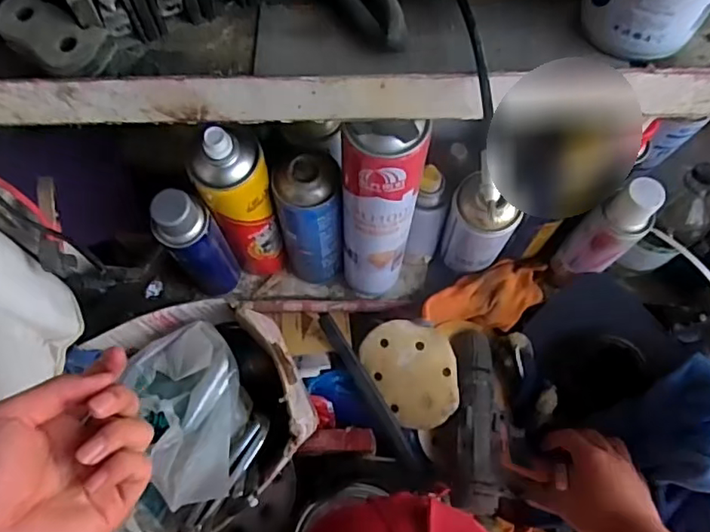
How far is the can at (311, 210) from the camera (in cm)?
57.7
